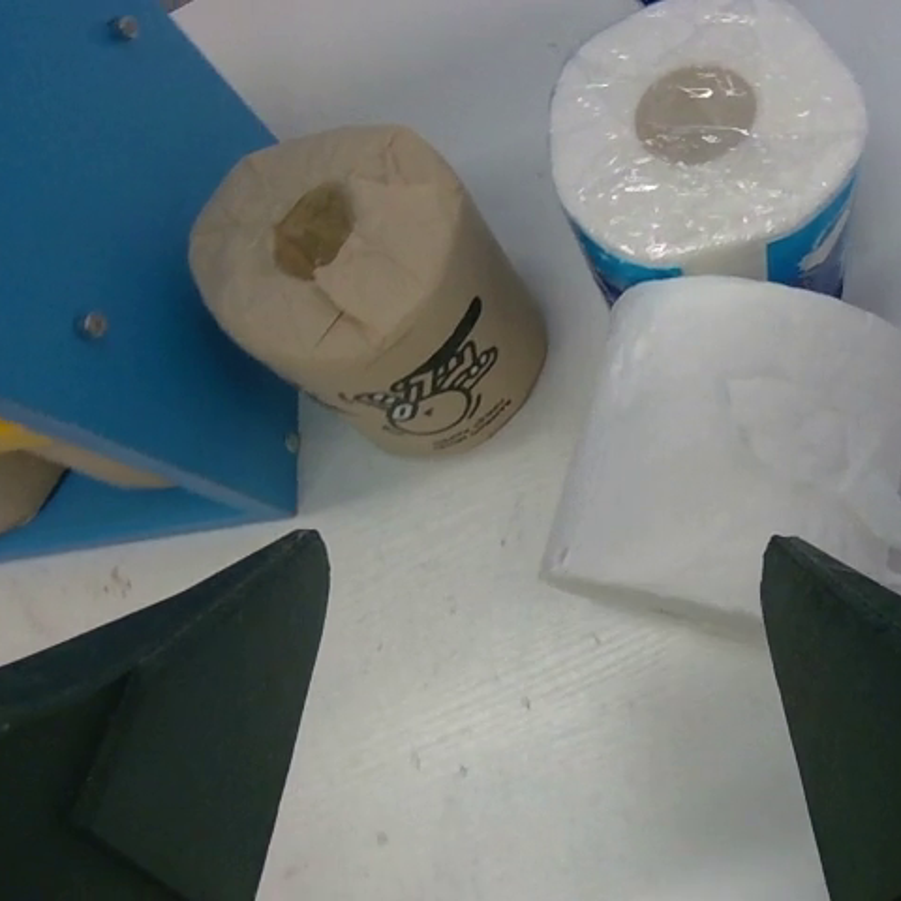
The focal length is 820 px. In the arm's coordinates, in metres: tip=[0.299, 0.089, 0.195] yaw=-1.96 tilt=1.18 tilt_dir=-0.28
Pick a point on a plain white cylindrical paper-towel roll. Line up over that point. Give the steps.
Plain white cylindrical paper-towel roll: at (744, 436)
Where the gripper would land: (633, 608)
Gap right in the picture ~ 0.035 m
Gap up in the picture ~ 0.046 m
Picture right, in the arm's axes = (cos(yaw), sin(yaw)) = (cos(-1.96), sin(-1.96)) = (-0.379, -0.925)
Picture up, in the arm's axes = (-sin(yaw), cos(yaw)) = (0.925, -0.379)
Move = gap right * picture right + gap up * picture up = 0.035 * (-0.379, -0.925) + 0.046 * (0.925, -0.379) = (0.029, -0.050) m
Goal = tip + move = (0.299, 0.089) + (0.029, -0.050) = (0.328, 0.039) m
Length of the move = sqrt(0.029**2 + (-0.050)**2) = 0.058 m
Lined up to begin with (within 0.02 m)? 0.058 >= 0.02, so no
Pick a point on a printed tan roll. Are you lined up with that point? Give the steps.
Printed tan roll: at (357, 280)
Where the gripper would land: (633, 608)
Gap right in the picture ~ -0.087 m
Gap up in the picture ~ 0.108 m
Picture right, in the arm's axes = (cos(yaw), sin(yaw)) = (cos(-1.96), sin(-1.96)) = (-0.379, -0.925)
Picture up, in the arm's axes = (-sin(yaw), cos(yaw)) = (0.925, -0.379)
Move = gap right * picture right + gap up * picture up = -0.087 * (-0.379, -0.925) + 0.108 * (0.925, -0.379) = (0.133, 0.040) m
Goal = tip + move = (0.299, 0.089) + (0.133, 0.040) = (0.432, 0.129) m
Length of the move = sqrt(0.133**2 + 0.040**2) = 0.139 m
Lined up (within 0.02 m)? 0.139 >= 0.02, so no
